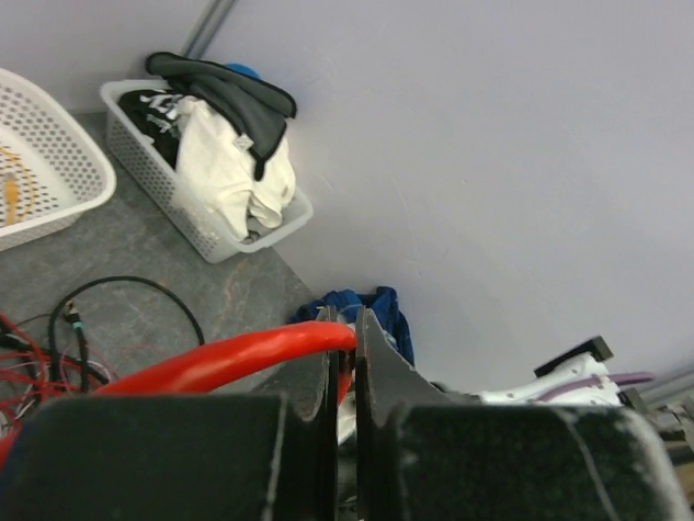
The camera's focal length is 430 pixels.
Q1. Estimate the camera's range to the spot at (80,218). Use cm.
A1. 62.0 cm

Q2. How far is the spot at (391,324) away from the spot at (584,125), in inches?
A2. 18.4 in

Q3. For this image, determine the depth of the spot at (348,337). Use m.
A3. 0.105 m

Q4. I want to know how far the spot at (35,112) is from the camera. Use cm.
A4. 59.7 cm

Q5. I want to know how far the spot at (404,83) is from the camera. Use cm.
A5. 72.1 cm

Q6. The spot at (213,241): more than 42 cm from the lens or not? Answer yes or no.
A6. yes

